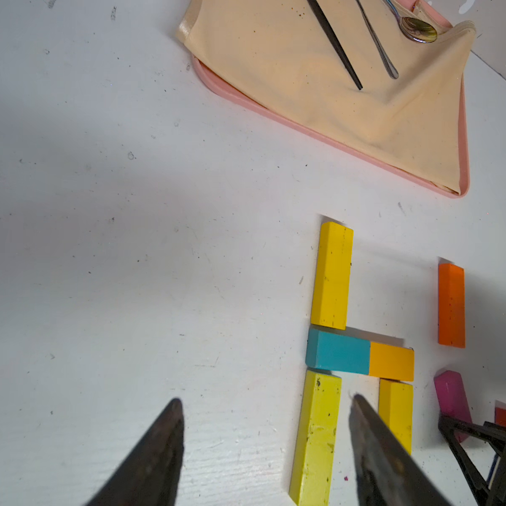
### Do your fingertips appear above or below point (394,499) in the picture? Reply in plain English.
The fingertips appear above point (394,499) in the picture.

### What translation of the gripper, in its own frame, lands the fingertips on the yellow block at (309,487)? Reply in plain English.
Expressed in the hand's own frame, the displacement to the yellow block at (309,487) is 1.4 in to the right, 6.4 in down and 2.1 in forward.

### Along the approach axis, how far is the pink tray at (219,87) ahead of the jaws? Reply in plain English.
The approach-axis offset between the TCP and the pink tray at (219,87) is 8.3 in.

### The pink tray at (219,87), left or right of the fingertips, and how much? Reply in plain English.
For the fingers to line up with the pink tray at (219,87), the hand should shift 1.5 in to the left.

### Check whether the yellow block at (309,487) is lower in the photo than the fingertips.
Yes.

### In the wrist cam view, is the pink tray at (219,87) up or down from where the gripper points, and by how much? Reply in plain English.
Looking through the wrist camera, the vertical separation between the gripper's forward line and the pink tray at (219,87) is 3.7 in up.

